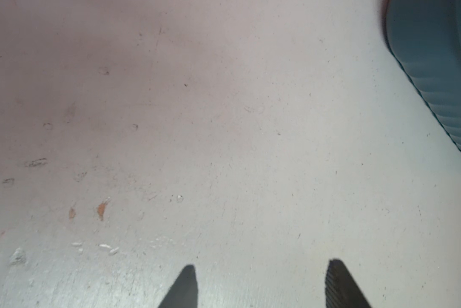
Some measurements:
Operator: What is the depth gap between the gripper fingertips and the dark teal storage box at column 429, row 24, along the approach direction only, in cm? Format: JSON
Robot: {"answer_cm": 17}
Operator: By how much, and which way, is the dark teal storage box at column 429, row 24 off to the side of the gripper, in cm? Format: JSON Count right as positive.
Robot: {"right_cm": 14}
